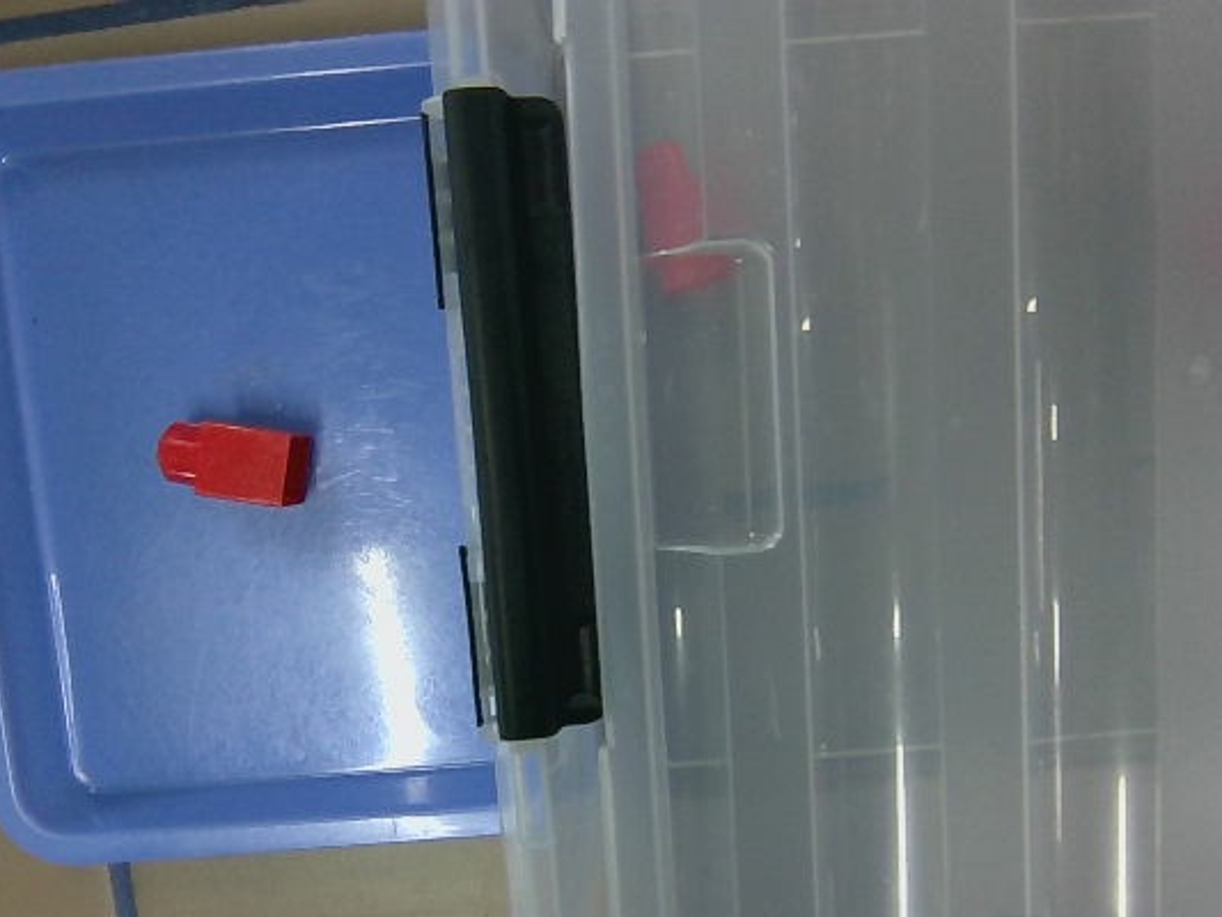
How much jaw opening does the block require, in m?
approximately 0.032 metres

depth from camera for the block
[m]
approximately 0.434 metres

What would the block measure tip to tip, in m?
approximately 0.062 metres

Say the depth of the tray. [m]
approximately 0.477 metres

